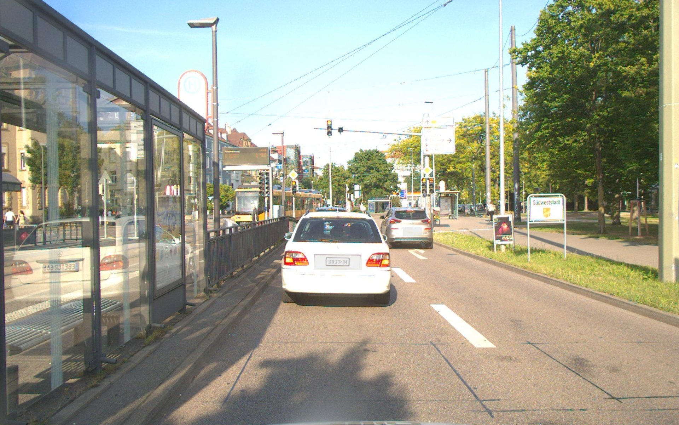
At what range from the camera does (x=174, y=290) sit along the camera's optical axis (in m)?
6.67

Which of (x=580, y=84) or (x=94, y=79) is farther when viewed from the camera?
(x=580, y=84)

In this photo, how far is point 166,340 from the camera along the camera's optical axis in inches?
234

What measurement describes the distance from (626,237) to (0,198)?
23.3 metres

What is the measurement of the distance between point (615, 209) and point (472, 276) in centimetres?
2417

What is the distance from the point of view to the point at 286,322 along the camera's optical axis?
7988 mm

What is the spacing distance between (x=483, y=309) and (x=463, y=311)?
1.13 ft

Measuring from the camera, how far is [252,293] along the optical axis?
9.73m

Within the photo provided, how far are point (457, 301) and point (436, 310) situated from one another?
1.37m

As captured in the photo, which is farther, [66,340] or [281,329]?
[281,329]

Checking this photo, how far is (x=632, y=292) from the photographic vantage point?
31.8 ft

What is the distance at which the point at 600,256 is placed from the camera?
15043 millimetres

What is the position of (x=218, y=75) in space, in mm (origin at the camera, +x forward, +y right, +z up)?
(10517, -2341, 2341)

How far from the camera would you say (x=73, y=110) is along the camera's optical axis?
7268 millimetres

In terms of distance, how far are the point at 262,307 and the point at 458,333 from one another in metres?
3.28

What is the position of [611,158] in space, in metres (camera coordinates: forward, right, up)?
(27.00, 12.62, 2.28)

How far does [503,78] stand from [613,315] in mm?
11550

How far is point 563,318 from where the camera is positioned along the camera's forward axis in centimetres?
825

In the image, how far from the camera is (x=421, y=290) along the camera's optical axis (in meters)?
11.1

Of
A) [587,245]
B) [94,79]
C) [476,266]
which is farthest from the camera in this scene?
[587,245]

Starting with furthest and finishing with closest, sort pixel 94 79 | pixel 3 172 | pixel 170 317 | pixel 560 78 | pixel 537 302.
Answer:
pixel 560 78 → pixel 537 302 → pixel 170 317 → pixel 94 79 → pixel 3 172

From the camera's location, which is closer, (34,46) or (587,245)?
(34,46)

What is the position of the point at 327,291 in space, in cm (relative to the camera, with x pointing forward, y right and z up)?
(833, -26, -114)
